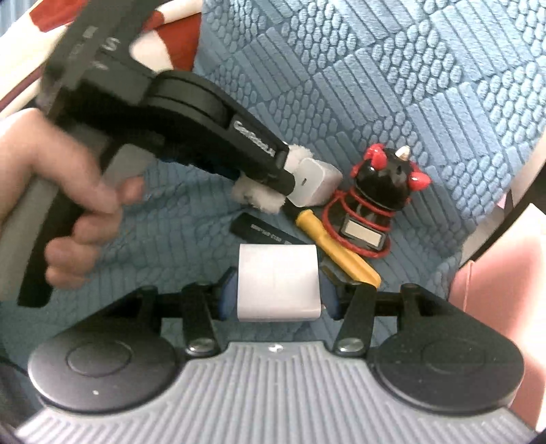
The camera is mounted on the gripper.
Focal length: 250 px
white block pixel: 278,283
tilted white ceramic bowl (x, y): not in the image
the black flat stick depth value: 21.9 centimetres
